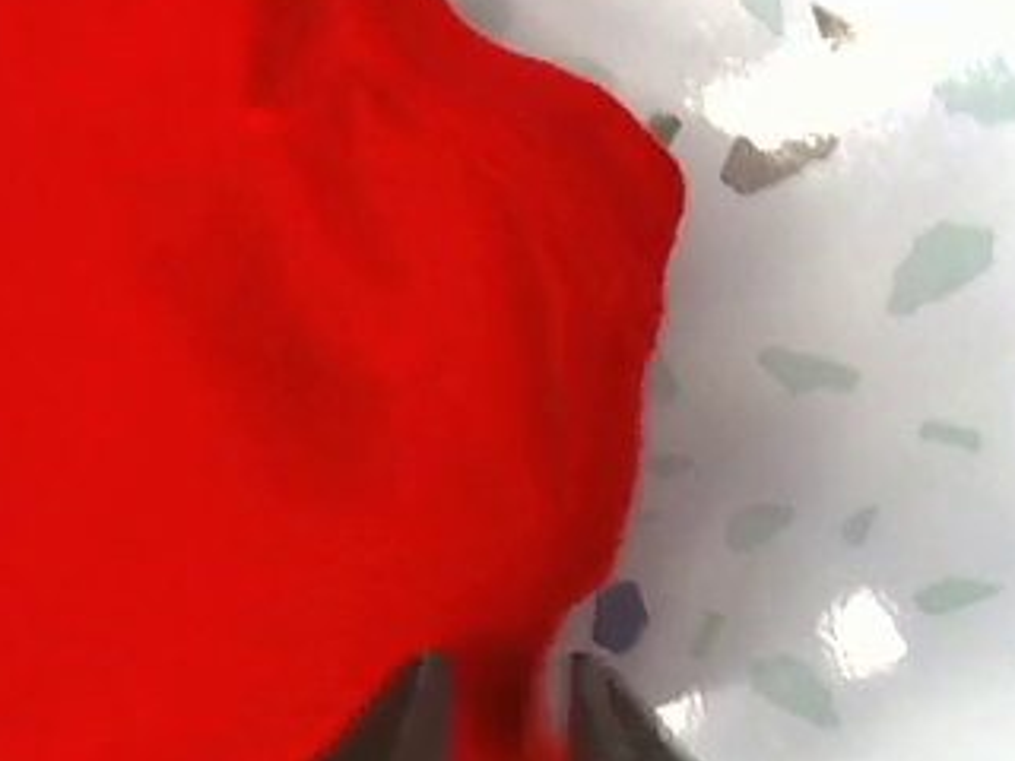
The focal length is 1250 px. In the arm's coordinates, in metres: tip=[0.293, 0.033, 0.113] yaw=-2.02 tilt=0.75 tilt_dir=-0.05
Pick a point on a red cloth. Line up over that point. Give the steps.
Red cloth: pixel (58, 331)
Spot straight below the gripper: (692, 525)
Offset right in the picture: about -0.137 m
Offset up in the picture: about 0.036 m
Picture right, in the arm's axes = (cos(yaw), sin(yaw)) = (cos(-2.02), sin(-2.02)) = (-0.434, -0.901)
Picture up, in the arm's axes = (-sin(yaw), cos(yaw)) = (0.901, -0.434)
Move = offset right * picture right + offset up * picture up = -0.137 * (-0.434, -0.901) + 0.036 * (0.901, -0.434) = (0.092, 0.108) m
Target = tip + move = (0.293, 0.033) + (0.092, 0.108) = (0.385, 0.141) m
Length of the move = sqrt(0.092^2 + 0.108^2) = 0.142 m
Lined up to begin with (within 0.02 m)? 0.142 >= 0.02, so no
